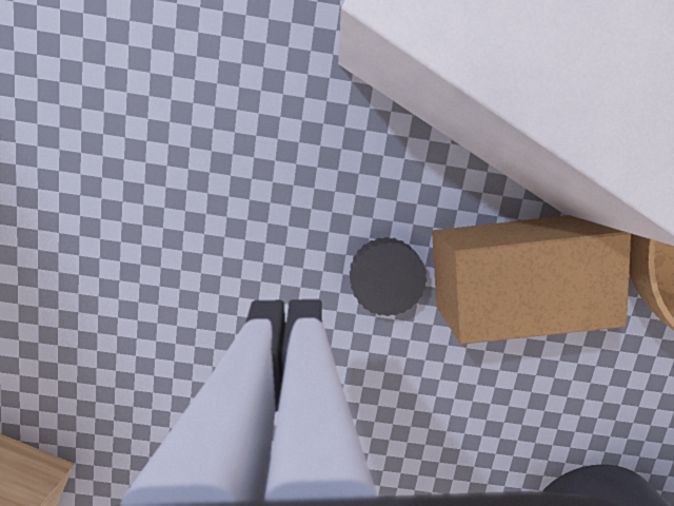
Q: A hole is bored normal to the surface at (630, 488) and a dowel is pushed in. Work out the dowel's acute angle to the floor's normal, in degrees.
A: Approx. 88 degrees
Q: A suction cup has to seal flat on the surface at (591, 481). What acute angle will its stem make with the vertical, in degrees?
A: Approx. 88 degrees
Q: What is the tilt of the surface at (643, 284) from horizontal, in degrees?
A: Approx. 85 degrees
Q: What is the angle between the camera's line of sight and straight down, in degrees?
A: Approx. 14 degrees
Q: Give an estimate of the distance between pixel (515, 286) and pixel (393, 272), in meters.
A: Approx. 0.051 m
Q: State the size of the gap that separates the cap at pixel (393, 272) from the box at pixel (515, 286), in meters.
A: Approx. 0.006 m
